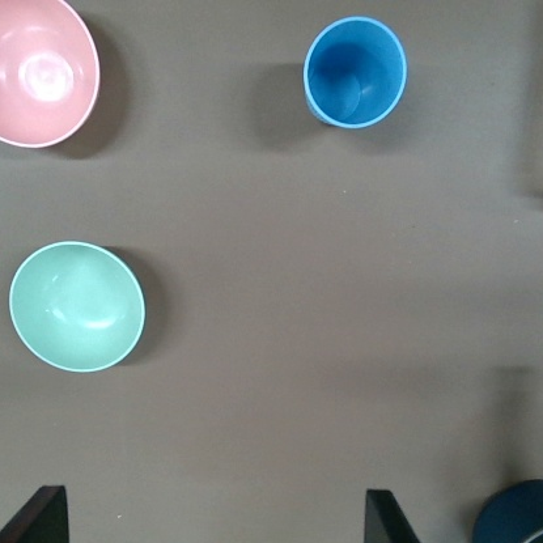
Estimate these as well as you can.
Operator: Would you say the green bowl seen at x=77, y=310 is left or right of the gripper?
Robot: Left
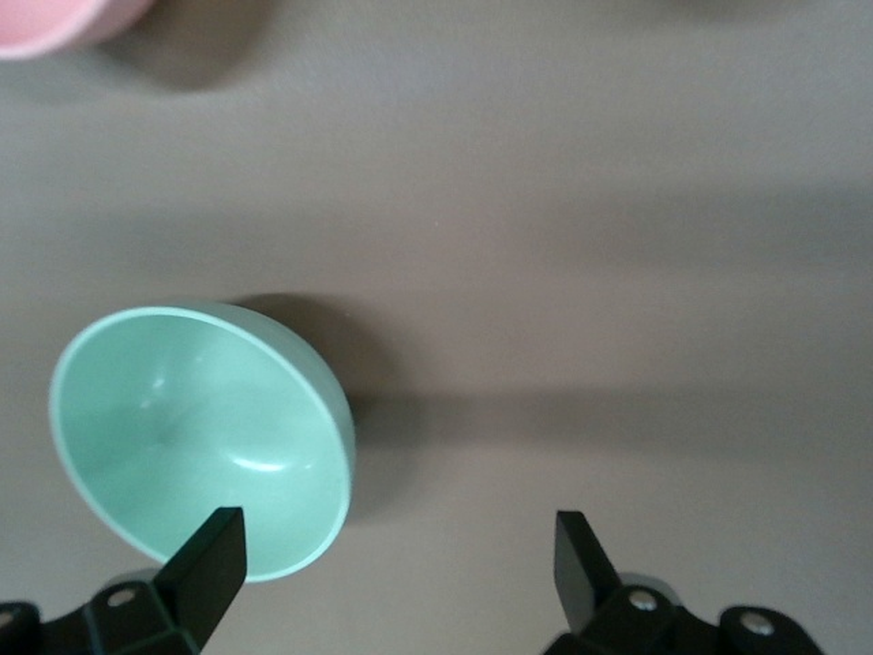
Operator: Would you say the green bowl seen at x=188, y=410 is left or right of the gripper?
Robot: Left
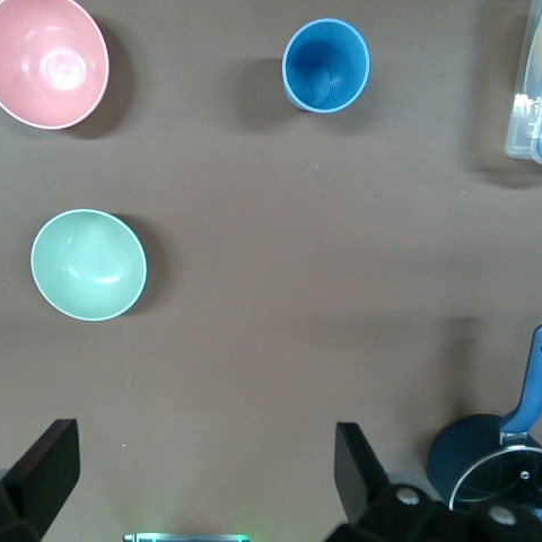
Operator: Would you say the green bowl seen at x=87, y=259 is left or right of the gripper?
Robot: Left
